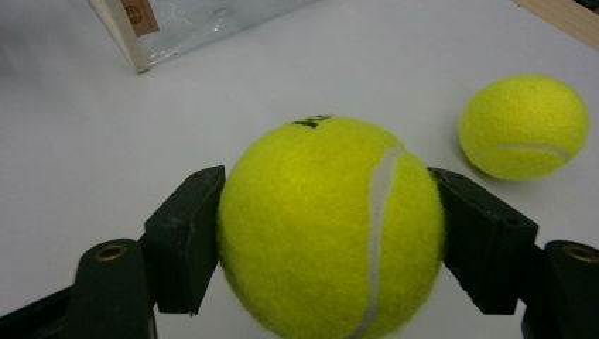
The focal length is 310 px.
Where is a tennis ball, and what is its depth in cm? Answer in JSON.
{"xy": [331, 212], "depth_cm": 6.8}
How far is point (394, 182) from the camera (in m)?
0.072
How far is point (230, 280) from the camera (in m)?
0.081
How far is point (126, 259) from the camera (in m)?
0.062
